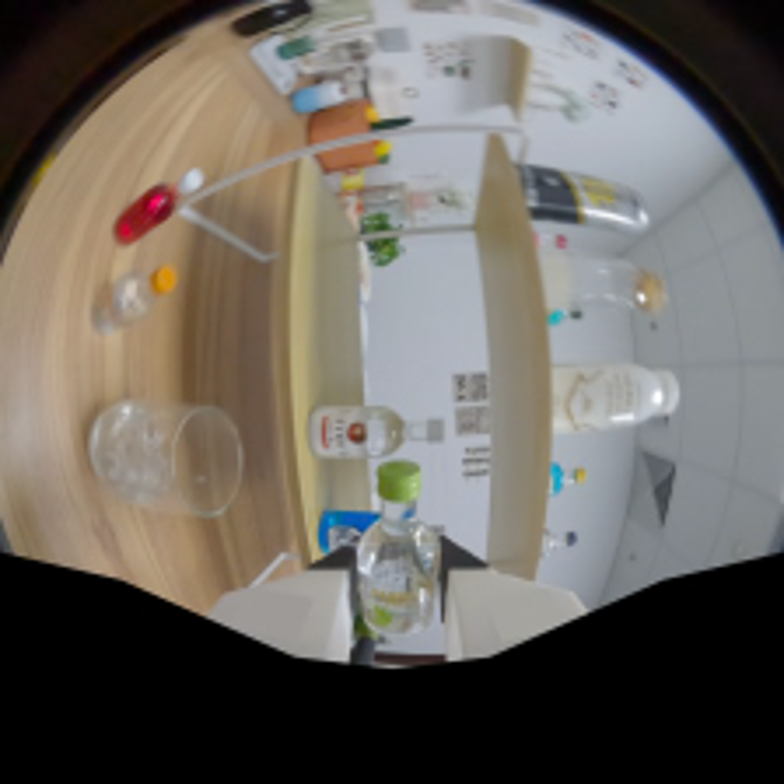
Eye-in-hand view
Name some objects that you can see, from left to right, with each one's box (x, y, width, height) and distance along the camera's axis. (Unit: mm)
1. clear glass cup: [88, 399, 157, 119]; 115 mm
2. wooden shelf: [280, 158, 91, 402]; 260 mm
3. white bottle: [308, 406, 136, 52]; 212 mm
4. blue package: [318, 511, 64, 42]; 226 mm
5. green plant: [354, 612, 24, 28]; 202 mm
6. green plant: [360, 214, 46, 52]; 1322 mm
7. wooden shelf: [476, 136, 77, 442]; 212 mm
8. silver black bottle: [518, 164, 130, 70]; 176 mm
9. white bottle: [553, 364, 126, 70]; 179 mm

